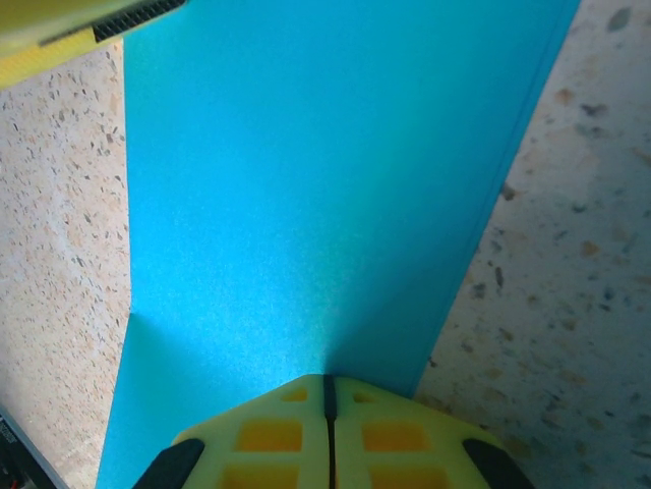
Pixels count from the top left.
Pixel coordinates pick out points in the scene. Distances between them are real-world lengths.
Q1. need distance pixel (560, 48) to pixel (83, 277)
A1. 6.9 inches

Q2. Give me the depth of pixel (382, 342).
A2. 3.1 inches

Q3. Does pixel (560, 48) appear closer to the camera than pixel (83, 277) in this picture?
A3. yes

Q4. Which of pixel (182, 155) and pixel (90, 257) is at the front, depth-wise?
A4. pixel (182, 155)

